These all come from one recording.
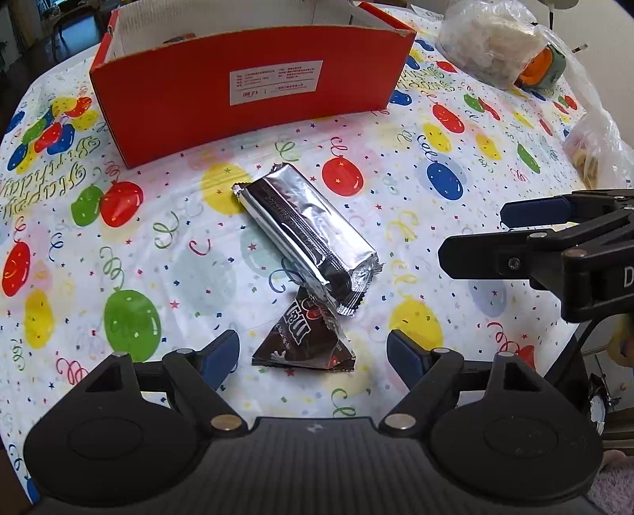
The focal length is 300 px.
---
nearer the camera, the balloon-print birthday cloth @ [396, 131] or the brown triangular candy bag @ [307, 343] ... brown triangular candy bag
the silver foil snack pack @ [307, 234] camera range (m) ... 0.196
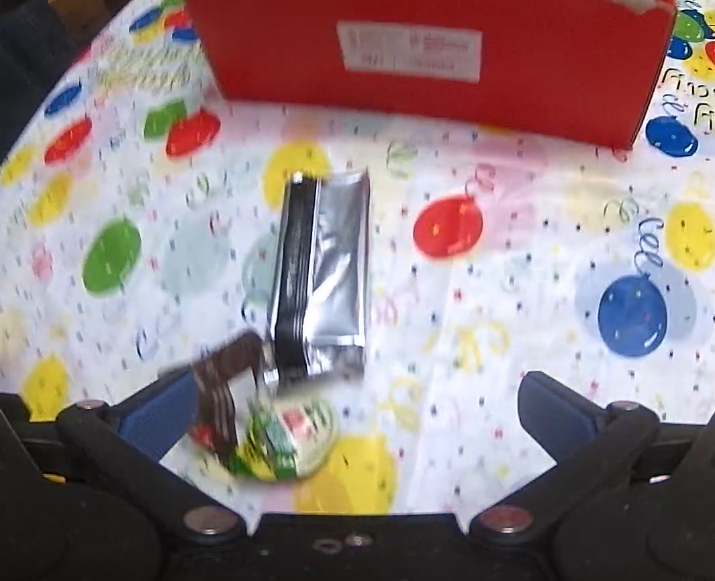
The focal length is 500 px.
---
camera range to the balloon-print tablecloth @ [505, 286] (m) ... 0.243
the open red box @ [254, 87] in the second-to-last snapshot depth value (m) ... 0.208
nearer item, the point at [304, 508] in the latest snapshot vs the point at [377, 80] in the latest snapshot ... point at [304, 508] in the latest snapshot
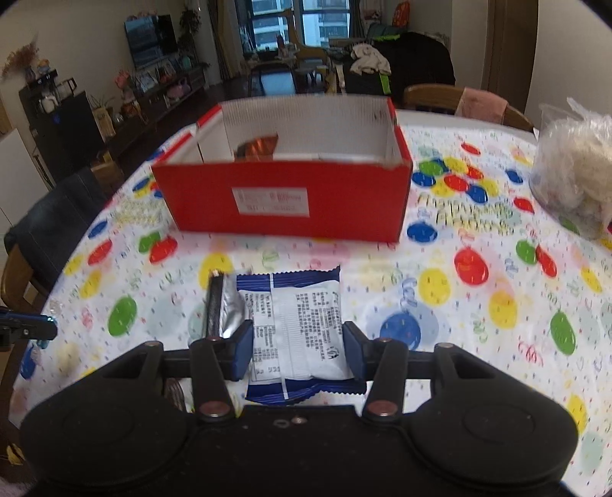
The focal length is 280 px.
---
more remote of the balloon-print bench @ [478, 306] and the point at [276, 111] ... point at [276, 111]
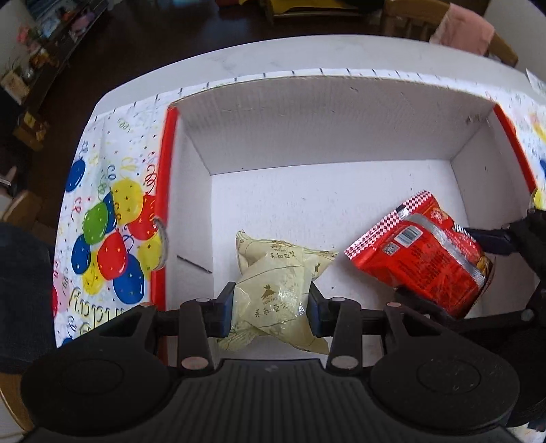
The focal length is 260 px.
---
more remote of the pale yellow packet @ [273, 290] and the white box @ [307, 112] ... white box
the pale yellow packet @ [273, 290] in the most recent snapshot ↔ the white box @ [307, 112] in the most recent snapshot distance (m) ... 0.134
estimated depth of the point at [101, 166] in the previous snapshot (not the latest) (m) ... 0.567
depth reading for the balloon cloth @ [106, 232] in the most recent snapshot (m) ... 0.246
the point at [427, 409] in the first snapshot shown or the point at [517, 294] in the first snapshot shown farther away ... point at [517, 294] in the first snapshot shown
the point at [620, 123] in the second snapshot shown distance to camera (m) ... 0.253
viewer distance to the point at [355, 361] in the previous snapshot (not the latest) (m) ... 0.109
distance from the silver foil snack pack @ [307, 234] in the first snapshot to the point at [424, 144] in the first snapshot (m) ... 0.189
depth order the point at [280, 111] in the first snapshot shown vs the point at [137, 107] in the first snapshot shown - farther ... point at [280, 111] in the first snapshot shown
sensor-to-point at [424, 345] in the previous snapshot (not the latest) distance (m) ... 0.231
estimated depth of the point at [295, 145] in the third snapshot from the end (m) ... 0.305
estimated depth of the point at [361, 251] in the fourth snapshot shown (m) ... 0.184
